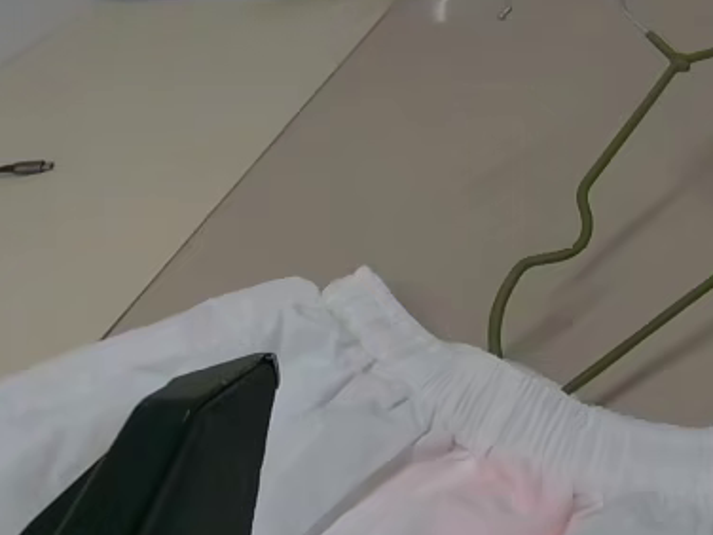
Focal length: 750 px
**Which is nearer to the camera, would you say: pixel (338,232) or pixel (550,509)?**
Pixel (550,509) is closer.

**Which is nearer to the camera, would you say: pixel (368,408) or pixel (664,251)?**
Pixel (368,408) is closer.

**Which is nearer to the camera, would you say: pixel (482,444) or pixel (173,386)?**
Pixel (173,386) is closer.

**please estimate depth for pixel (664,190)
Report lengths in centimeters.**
The depth is 36 cm.

